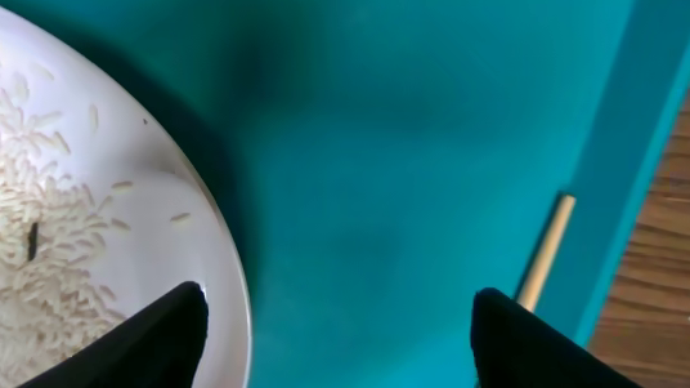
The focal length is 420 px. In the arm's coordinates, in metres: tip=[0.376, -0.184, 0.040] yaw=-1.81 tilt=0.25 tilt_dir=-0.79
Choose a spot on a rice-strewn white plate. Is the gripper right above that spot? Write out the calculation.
Rice-strewn white plate: pixel (17, 169)
Where the gripper would land: (321, 231)
Gap right in the picture ≈ -0.085 m
Gap up in the picture ≈ 0.024 m
Picture right, in the arm's axes = (cos(yaw), sin(yaw)) = (cos(-1.81), sin(-1.81)) = (-0.237, -0.972)
Picture up, in the arm's axes = (-sin(yaw), cos(yaw)) = (0.972, -0.237)
Move = gap right × picture right + gap up × picture up = -0.085 × (-0.237, -0.972) + 0.024 × (0.972, -0.237) = (0.043, 0.077) m
New position = tip + move = (0.376, -0.184) + (0.043, 0.077) = (0.419, -0.107) m
Distance to move = √(0.043² + 0.077²) = 0.088 m
Lined up (within 0.02 m)? 0.088 ≥ 0.02, so no
